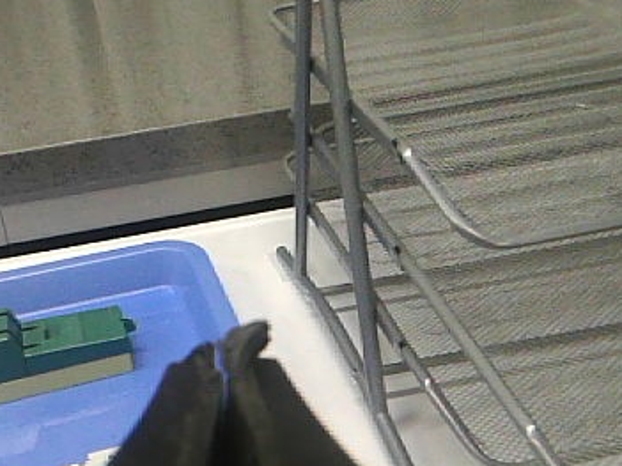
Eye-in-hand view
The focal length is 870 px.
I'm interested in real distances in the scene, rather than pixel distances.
(1) Now find how far the spot at pixel (x=511, y=465) is from the spot at pixel (x=412, y=133). Use a full sentence.
Solution: The spot at pixel (x=511, y=465) lies at a distance from the spot at pixel (x=412, y=133) of about 0.196m.
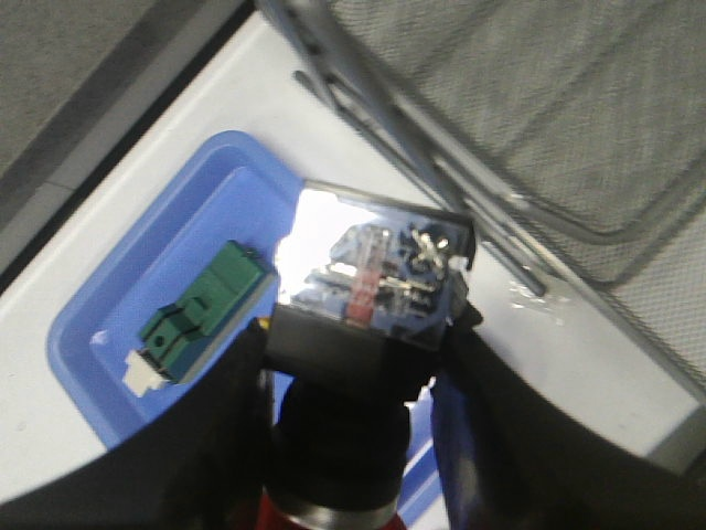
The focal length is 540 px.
(2) Now find how far the spot at pixel (x=445, y=383) is from the spot at pixel (x=398, y=328). Use a full sentence.
Solution: The spot at pixel (x=445, y=383) lies at a distance from the spot at pixel (x=398, y=328) of about 0.016m.
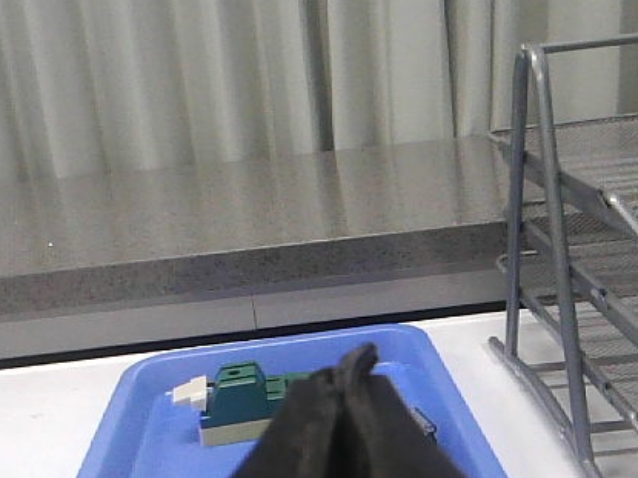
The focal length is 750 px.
(3) Now find how far the spot at pixel (x=116, y=260) is from the spot at pixel (x=581, y=31). Use a full sentence.
Solution: The spot at pixel (x=116, y=260) lies at a distance from the spot at pixel (x=581, y=31) of about 0.912m.
